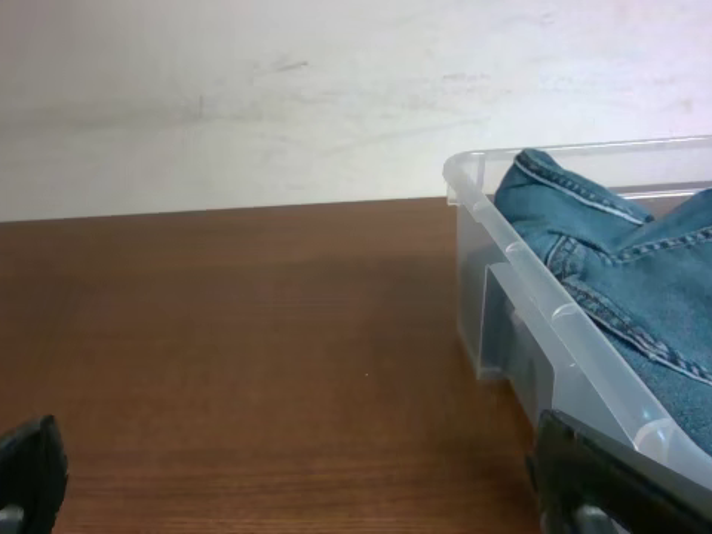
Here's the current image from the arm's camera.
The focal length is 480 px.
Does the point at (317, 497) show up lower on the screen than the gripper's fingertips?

yes

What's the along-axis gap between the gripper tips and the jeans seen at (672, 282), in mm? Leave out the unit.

161

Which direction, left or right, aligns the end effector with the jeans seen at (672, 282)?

right

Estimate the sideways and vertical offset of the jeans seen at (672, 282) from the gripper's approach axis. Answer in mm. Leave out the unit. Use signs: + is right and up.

202, -49

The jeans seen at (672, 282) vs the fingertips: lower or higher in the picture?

higher

